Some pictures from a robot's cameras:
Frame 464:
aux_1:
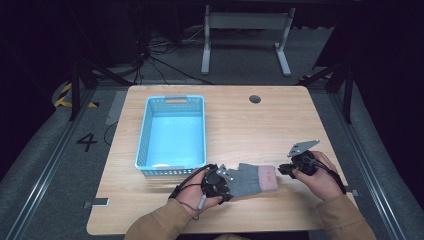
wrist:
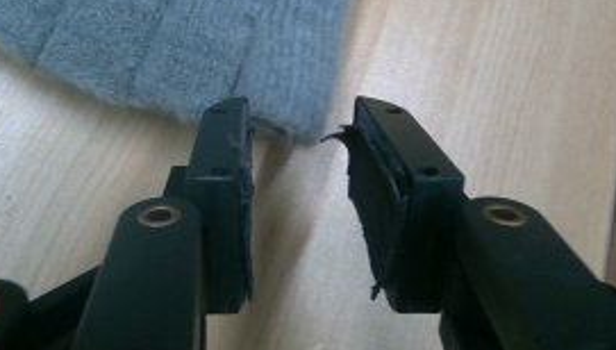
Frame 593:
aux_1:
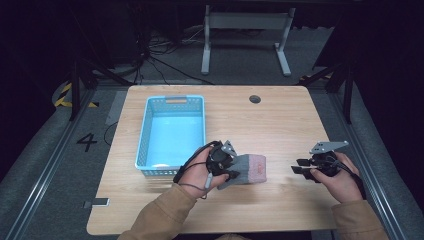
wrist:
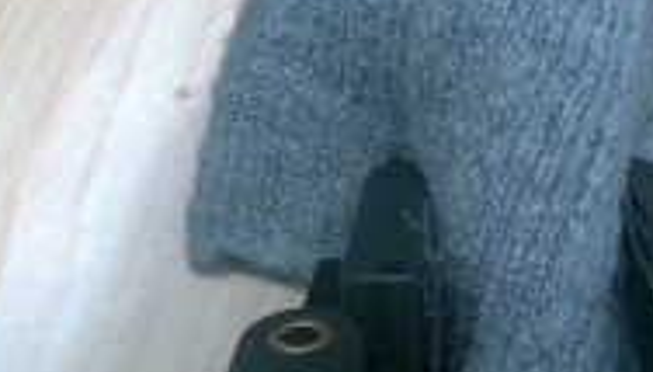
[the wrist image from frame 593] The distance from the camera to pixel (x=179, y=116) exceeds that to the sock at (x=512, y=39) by 4 inches.
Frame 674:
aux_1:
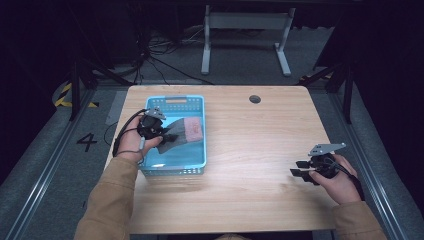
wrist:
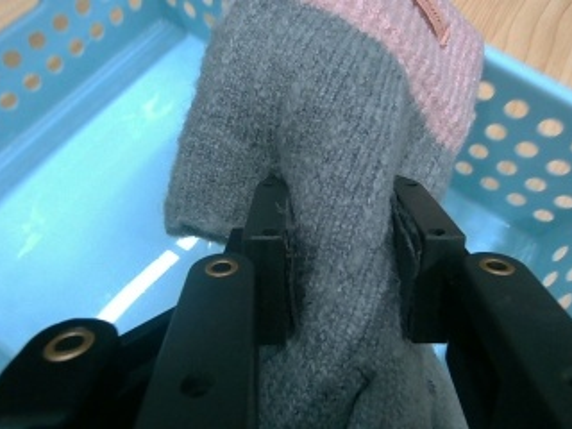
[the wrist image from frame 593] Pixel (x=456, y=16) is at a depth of 4 inches.
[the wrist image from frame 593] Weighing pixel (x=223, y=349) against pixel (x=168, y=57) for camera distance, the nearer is pixel (x=223, y=349).
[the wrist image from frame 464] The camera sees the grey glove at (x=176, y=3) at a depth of 5 inches.
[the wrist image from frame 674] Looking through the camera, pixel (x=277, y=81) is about 4 inches away.
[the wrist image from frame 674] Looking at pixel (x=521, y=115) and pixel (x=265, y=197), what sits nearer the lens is pixel (x=265, y=197).
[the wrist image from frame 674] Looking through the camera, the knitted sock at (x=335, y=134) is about 4 inches away.
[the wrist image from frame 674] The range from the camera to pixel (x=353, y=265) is 3 inches.
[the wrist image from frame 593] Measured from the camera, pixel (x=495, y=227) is 4 inches away.
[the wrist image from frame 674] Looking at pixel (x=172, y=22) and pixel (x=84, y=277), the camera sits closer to pixel (x=84, y=277).
